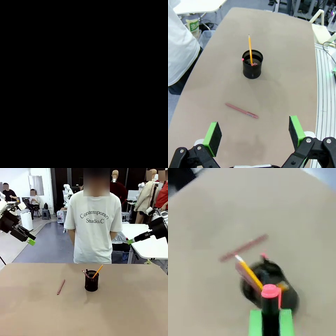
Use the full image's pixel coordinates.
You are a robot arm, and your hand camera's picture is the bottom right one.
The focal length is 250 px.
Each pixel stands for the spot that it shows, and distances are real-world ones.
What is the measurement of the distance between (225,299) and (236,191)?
0.379m

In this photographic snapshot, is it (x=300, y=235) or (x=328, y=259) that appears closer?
(x=328, y=259)

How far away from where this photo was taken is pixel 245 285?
0.452 meters

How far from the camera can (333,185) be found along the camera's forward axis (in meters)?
1.962

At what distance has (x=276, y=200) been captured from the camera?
2.255 ft

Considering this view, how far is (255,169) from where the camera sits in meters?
0.823

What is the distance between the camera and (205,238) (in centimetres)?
72.5

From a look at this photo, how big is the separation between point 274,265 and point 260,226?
0.236 m

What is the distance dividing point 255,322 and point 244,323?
0.399m

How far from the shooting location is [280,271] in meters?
0.435

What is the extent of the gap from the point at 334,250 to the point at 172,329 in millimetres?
440

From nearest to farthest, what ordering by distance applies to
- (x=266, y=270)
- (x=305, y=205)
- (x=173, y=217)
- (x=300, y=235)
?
(x=266, y=270) < (x=300, y=235) < (x=305, y=205) < (x=173, y=217)

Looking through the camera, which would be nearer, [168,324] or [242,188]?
[168,324]

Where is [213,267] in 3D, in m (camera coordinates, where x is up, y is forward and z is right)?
(-0.042, 0.644, -0.103)

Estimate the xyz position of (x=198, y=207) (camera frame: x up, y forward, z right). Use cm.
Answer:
(15.3, 83.3, -18.7)

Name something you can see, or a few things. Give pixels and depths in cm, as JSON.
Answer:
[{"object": "blurred holder", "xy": [289, 300], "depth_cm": 45.7}]

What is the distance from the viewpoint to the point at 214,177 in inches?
35.54

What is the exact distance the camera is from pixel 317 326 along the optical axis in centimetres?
44.5
